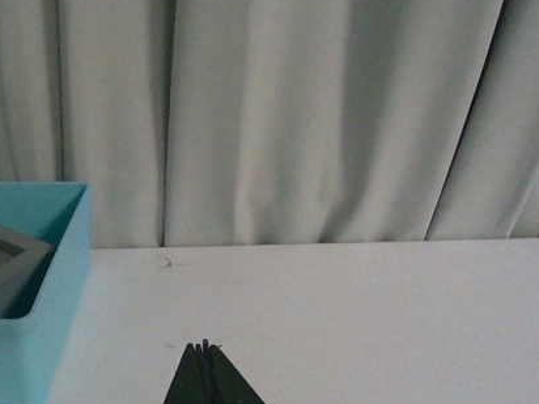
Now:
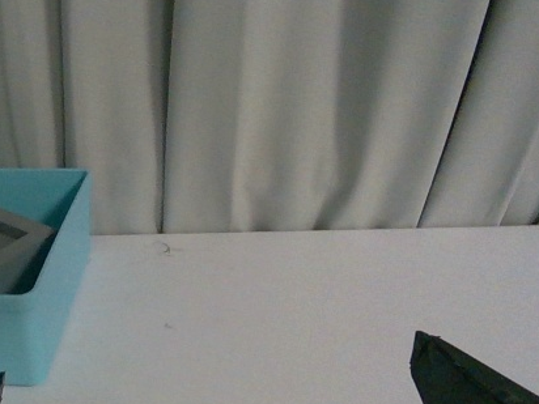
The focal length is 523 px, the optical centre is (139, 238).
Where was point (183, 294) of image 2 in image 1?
[186, 311]
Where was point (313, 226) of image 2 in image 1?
[318, 239]
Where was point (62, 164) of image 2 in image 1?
[60, 176]
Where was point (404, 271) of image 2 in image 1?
[413, 286]
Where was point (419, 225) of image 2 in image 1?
[427, 238]
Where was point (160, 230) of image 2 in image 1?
[161, 244]
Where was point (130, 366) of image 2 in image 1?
[131, 389]
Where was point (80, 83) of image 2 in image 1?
[79, 94]
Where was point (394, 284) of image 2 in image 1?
[402, 300]
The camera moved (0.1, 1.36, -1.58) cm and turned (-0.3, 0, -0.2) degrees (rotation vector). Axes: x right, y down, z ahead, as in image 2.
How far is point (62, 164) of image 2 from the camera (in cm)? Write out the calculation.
In image 1: (60, 176)
Lens distortion: small
With the camera's turn undone = (60, 176) rotated by (0.3, 0, 0.2) degrees = (60, 173)
Shift in y = 173 - 164 = 9 px, too small to triangulate
Estimated depth: about 61.8 cm
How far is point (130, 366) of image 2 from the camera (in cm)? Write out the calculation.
In image 1: (131, 389)
Lens distortion: small
With the camera's turn undone = (131, 389) rotated by (0.3, 0, 0.2) degrees = (130, 386)
Shift in y = 386 - 366 = 20 px
Pixels from centre = 386 - 238 = 148 px
Depth = (focal length * move down - pixels from centre * move ahead) / shift = (523 * 1.36 - 148 * (-1.58)) / 20 = (711.28 - (-233.84)) / 20 = 945.12 / 20 = 47.3 cm
